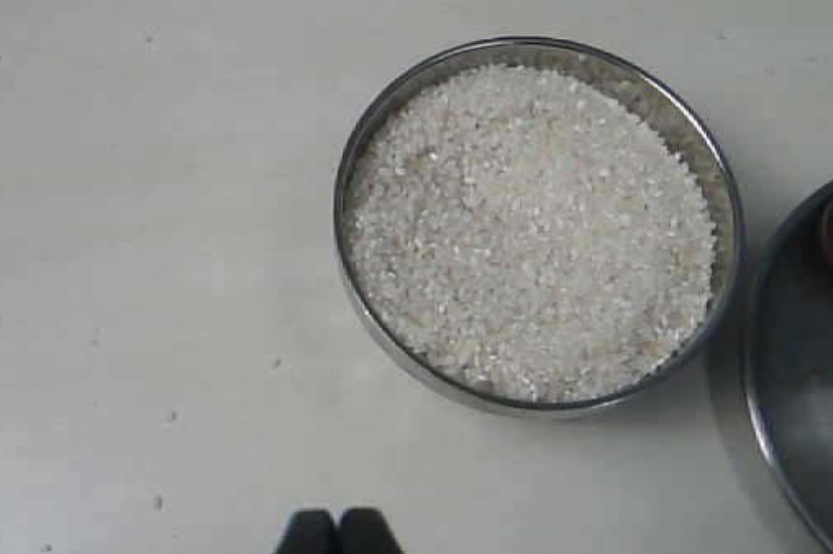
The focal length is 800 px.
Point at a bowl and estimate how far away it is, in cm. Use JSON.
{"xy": [371, 148], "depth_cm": 29.3}
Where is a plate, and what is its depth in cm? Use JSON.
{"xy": [805, 412], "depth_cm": 31.5}
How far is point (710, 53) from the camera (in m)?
0.371
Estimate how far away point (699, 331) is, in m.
0.267
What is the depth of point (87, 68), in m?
0.366
